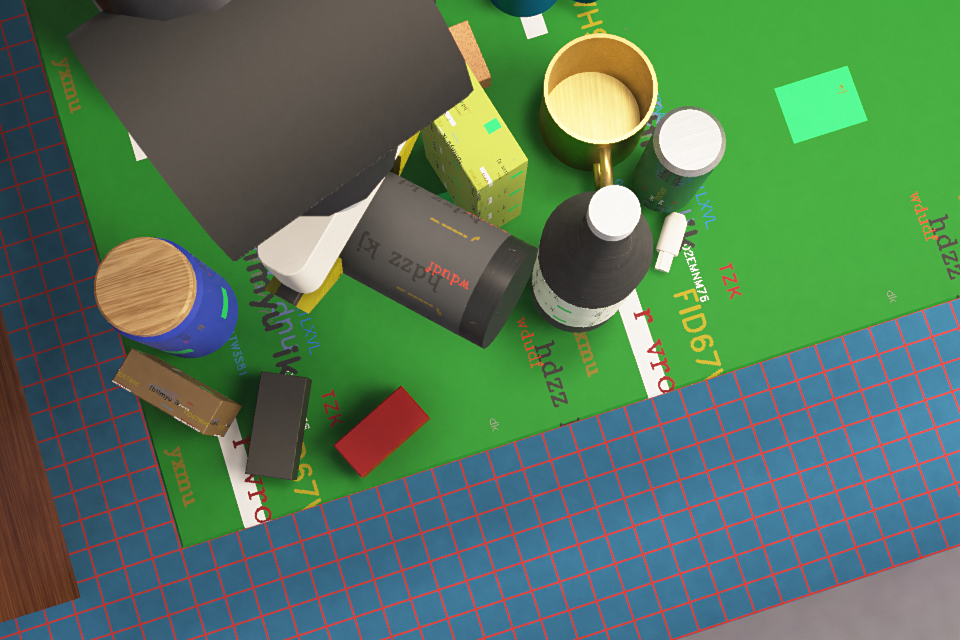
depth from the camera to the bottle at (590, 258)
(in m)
0.789 metres
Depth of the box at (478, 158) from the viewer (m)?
0.847 metres
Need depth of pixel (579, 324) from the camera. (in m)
0.959 metres
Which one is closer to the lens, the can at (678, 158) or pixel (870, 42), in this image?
The can at (678, 158)
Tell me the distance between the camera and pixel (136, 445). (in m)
1.722 metres
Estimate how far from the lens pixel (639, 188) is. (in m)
1.001 metres
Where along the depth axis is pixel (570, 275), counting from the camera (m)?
0.815 metres
